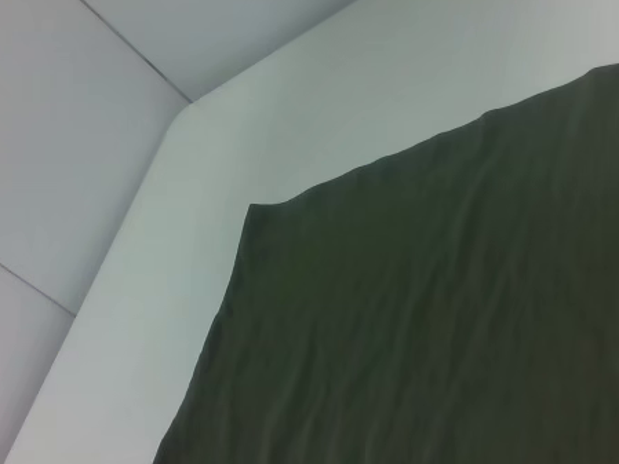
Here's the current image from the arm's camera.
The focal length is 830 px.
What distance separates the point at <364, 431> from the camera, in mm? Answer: Close to 526 mm.
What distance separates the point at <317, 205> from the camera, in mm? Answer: Close to 747 mm.
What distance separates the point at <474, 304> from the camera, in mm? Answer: Close to 529 mm.
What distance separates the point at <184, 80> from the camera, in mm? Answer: Close to 1166 mm.
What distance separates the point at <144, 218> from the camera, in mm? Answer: Close to 1036 mm.
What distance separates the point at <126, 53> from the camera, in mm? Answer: Close to 1146 mm.
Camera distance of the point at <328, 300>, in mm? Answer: It's about 642 mm away.
